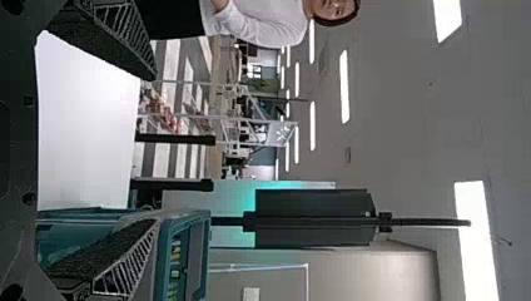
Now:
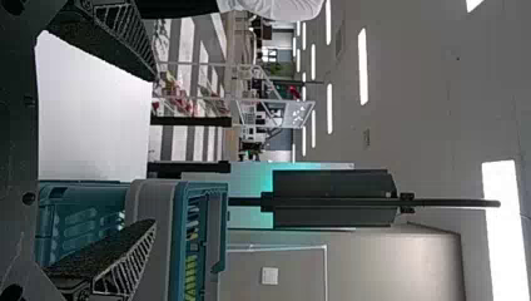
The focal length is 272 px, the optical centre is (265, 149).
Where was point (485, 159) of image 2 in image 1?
[457, 179]
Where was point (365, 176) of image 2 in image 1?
[345, 195]
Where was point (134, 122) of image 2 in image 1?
[119, 145]
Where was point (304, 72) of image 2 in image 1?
[288, 89]
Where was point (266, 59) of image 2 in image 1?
[251, 75]
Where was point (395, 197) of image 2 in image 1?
[374, 216]
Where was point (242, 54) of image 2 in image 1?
[227, 70]
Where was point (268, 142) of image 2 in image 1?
[252, 157]
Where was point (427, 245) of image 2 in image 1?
[405, 262]
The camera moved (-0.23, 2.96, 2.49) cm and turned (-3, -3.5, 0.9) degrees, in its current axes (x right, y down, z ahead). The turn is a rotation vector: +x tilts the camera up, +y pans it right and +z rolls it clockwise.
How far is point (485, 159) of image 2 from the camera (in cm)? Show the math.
Same point in image 1: (457, 179)
Lens distortion: small
Corrected for the turn = (457, 179) rotated by (3, 3.5, -0.9) degrees = (483, 162)
Shift in y = 162 − 159 = 3 px, too small to triangulate
Depth by eye ≈ 196.2 cm
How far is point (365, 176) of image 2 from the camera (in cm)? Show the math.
Same point in image 1: (345, 195)
Lens distortion: small
Corrected for the turn = (345, 195) rotated by (3, 3.5, -0.9) degrees = (363, 180)
Shift in y = 180 − 176 = 4 px, too small to triangulate
Depth by eye ≈ 159.7 cm
